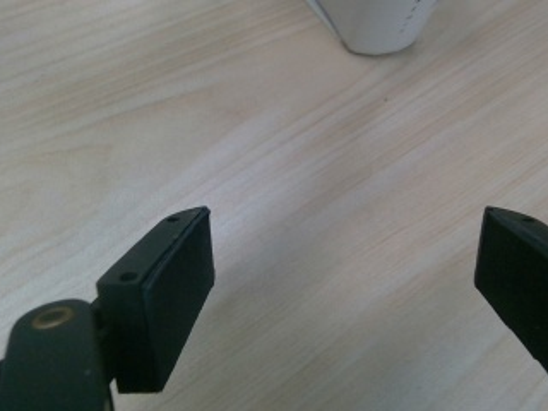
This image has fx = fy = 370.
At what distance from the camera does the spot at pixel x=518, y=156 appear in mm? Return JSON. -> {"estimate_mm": 161}
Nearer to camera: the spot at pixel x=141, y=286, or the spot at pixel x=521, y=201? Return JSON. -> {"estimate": "spot at pixel x=141, y=286"}
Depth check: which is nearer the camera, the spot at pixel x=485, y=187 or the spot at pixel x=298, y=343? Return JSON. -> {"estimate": "spot at pixel x=298, y=343"}
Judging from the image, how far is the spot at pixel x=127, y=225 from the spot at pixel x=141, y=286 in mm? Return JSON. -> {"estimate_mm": 78}
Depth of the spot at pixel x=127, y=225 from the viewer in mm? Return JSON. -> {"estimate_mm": 139}
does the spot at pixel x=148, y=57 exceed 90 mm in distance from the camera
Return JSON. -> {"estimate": true}
